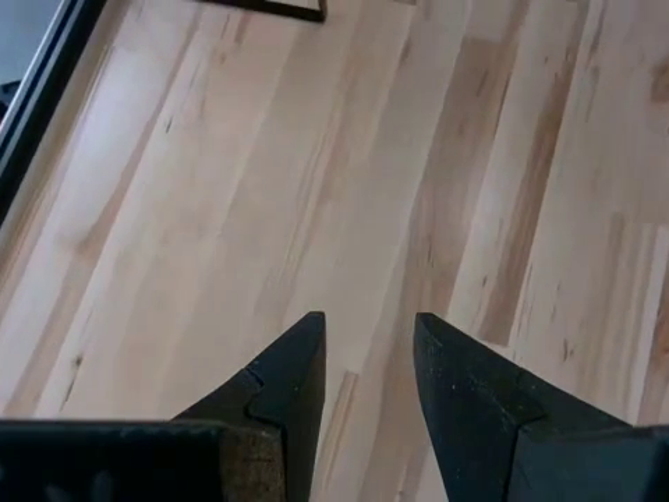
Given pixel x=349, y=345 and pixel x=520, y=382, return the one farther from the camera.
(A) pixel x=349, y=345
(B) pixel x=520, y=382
(A) pixel x=349, y=345
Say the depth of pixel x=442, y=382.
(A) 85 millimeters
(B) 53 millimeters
(A) 85 millimeters
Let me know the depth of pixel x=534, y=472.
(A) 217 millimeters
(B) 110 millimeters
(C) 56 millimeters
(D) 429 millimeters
(C) 56 millimeters
